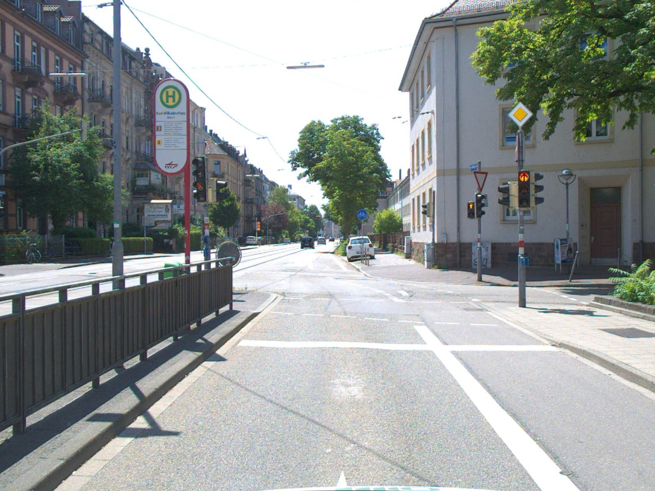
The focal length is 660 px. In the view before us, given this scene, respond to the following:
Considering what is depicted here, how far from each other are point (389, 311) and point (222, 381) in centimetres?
762

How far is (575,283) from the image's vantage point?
21275mm

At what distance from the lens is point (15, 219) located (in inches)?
1772

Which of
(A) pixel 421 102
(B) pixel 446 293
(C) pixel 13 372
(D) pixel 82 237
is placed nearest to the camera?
(C) pixel 13 372

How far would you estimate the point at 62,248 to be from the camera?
41.2 metres

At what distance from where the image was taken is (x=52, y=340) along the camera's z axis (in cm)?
527

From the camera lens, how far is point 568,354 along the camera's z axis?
9.00m

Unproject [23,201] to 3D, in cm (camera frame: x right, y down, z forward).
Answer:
(-1846, -253, 4098)

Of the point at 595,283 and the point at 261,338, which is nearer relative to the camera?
the point at 261,338

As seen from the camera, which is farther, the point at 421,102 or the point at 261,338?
the point at 421,102

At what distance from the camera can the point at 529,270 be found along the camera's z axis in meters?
26.3

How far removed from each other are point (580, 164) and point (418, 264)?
379 inches

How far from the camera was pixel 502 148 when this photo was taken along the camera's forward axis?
2761 centimetres

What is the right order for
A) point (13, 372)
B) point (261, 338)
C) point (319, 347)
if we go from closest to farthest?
point (13, 372), point (319, 347), point (261, 338)

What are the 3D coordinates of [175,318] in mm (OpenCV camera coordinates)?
(-2022, 924, 8907)

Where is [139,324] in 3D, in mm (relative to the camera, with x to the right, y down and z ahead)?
(-2073, 832, 7391)

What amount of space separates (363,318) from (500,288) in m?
8.45

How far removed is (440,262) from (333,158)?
1417 inches

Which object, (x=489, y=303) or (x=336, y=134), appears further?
(x=336, y=134)

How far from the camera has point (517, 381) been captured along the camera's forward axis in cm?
729

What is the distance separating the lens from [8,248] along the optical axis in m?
35.7

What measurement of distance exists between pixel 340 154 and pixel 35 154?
25.1 meters

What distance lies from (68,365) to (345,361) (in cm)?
365
